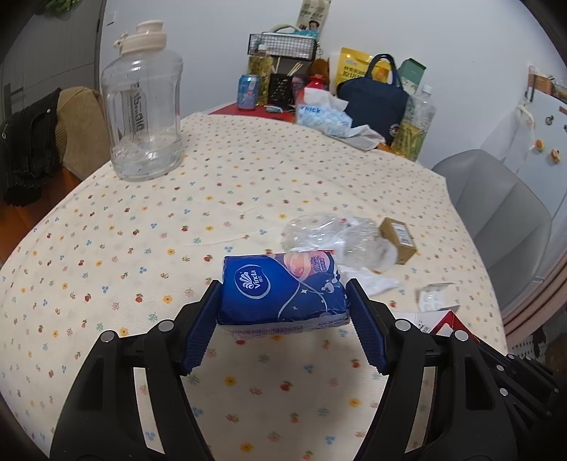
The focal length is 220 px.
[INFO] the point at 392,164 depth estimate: 17.7 inches
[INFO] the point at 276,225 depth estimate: 9.1 inches
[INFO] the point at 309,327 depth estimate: 4.2 inches
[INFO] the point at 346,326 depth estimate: 6.2 inches
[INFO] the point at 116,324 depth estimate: 4.7 inches
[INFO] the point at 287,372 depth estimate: 4.9 inches
